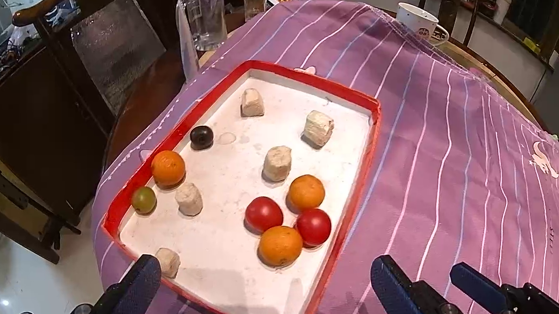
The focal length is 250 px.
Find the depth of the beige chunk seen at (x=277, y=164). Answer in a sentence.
From the lens, the beige chunk seen at (x=277, y=164) is about 23.1 cm away.
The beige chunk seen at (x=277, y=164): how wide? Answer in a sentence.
The true width of the beige chunk seen at (x=277, y=164) is 2.5 cm.
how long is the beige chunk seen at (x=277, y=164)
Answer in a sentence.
The longest visible dimension of the beige chunk seen at (x=277, y=164) is 3.6 cm.
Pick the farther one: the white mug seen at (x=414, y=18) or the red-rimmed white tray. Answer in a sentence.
Of the white mug seen at (x=414, y=18) and the red-rimmed white tray, the one sitting further away is the white mug.
